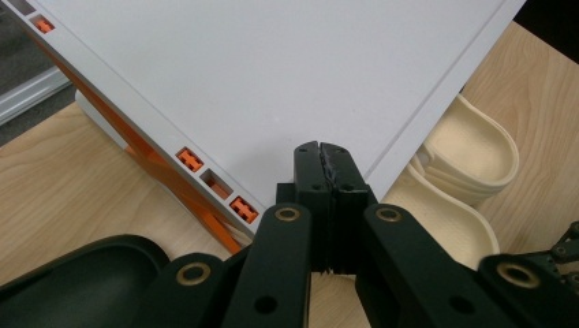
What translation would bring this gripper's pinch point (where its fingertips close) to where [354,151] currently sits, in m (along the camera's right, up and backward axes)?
(0.017, 0.007, -0.010)

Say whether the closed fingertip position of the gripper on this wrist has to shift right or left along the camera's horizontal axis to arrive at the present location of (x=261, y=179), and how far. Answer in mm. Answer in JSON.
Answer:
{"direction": "left", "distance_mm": 20}

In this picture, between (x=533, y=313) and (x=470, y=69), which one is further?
(x=470, y=69)

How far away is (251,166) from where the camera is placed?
112 mm

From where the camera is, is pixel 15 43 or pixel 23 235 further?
pixel 15 43

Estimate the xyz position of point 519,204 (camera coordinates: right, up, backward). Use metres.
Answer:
(0.251, -0.044, -0.321)

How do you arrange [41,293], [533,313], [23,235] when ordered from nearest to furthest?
[533,313], [41,293], [23,235]

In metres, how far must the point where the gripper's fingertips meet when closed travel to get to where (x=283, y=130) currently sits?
0.021

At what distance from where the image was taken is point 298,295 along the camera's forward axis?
50 mm

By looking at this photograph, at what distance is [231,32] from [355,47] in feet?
0.192

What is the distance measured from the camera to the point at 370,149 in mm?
123

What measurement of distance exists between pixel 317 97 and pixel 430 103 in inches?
2.09

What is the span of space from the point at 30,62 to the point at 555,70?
142.1 centimetres

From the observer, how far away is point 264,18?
0.456 ft

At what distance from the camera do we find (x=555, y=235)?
31.2cm

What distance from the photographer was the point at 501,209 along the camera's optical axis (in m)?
0.314

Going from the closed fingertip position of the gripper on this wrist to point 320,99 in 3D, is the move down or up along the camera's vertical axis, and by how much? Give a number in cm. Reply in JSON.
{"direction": "up", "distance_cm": 3.0}

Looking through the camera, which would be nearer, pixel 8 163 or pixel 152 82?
pixel 152 82

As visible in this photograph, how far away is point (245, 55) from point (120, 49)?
51 mm

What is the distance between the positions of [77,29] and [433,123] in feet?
0.514

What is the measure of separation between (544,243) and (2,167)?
52.4 centimetres

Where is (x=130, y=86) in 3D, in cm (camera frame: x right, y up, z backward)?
(-6.1, 3.0, -11.4)

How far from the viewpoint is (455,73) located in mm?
145

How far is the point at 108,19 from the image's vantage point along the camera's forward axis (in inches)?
4.94

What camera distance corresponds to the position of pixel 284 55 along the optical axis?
0.437ft

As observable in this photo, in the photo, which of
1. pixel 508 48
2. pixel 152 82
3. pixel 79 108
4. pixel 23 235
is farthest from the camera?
pixel 508 48

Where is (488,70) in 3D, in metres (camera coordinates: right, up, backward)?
(0.264, 0.125, -0.392)
